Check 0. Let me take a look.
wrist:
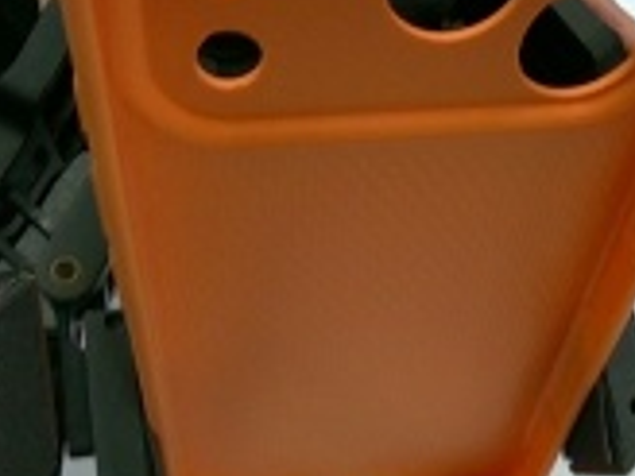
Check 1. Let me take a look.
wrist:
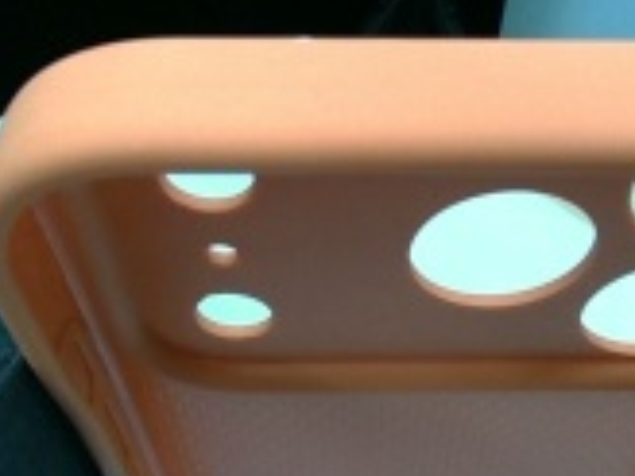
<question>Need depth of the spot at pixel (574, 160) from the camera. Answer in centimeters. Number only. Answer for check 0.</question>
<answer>11.1</answer>
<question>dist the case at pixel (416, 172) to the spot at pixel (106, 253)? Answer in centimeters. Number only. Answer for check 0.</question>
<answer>5.8</answer>
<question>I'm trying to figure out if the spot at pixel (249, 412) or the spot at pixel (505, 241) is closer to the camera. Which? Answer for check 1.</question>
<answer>spot at pixel (249, 412)</answer>
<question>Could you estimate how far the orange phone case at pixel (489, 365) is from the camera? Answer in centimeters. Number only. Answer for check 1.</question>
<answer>8.0</answer>
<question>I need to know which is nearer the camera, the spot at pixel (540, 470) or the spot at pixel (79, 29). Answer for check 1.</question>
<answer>spot at pixel (540, 470)</answer>
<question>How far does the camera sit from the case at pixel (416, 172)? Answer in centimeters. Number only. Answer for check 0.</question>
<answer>10.8</answer>
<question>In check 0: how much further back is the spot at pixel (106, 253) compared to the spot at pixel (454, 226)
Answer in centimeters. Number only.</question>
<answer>2.4</answer>
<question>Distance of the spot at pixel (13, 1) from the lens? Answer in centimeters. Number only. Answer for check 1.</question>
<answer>116.5</answer>
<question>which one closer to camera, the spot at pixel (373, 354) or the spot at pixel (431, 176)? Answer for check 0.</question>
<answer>spot at pixel (431, 176)</answer>
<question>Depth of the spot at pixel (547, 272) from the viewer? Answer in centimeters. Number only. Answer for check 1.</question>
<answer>48.9</answer>
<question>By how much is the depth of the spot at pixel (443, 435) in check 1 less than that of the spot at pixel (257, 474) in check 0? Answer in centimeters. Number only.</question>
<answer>7.2</answer>
